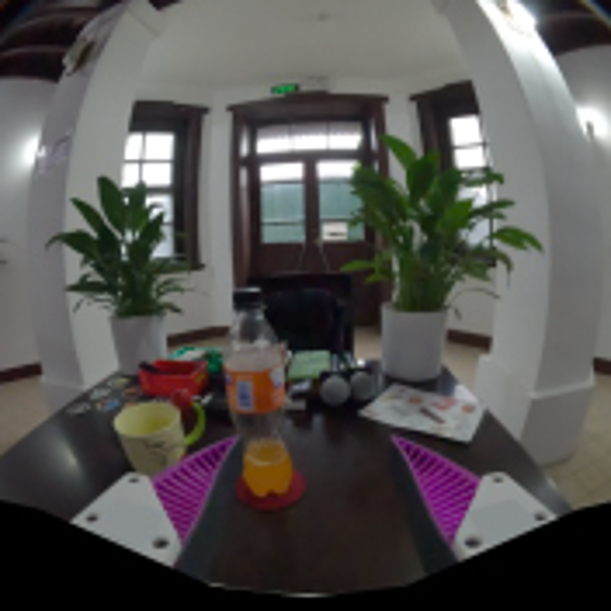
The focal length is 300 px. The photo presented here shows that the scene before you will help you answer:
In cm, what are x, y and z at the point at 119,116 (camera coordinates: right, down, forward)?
(-108.4, -112.3, 123.3)

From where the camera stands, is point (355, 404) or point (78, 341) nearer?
point (355, 404)

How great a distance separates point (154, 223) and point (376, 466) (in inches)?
27.17

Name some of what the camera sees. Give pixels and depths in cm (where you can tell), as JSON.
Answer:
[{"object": "clear bottle", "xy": [255, 366]}, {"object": "yellow-green cup", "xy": [154, 432]}, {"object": "plastic bottle", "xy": [269, 466], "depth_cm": 32.0}, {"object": "red container", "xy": [171, 380], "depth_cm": 57.4}, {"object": "doorway", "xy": [307, 185], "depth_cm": 349.1}]

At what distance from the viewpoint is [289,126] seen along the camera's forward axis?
132.53 inches

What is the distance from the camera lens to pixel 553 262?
838 millimetres

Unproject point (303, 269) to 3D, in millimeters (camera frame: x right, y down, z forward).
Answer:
(-23, -447, 3692)

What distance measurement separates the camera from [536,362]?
3.089ft

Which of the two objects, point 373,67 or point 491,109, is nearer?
point 491,109

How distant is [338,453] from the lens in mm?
404

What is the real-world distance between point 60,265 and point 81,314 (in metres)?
0.27

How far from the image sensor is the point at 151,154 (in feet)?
9.63

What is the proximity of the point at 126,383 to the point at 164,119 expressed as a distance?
3548 mm

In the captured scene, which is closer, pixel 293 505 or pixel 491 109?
pixel 293 505

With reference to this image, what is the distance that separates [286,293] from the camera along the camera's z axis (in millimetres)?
1129

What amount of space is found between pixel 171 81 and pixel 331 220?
8.852ft

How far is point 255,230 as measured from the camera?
3.63m

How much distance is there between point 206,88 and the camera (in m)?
2.88
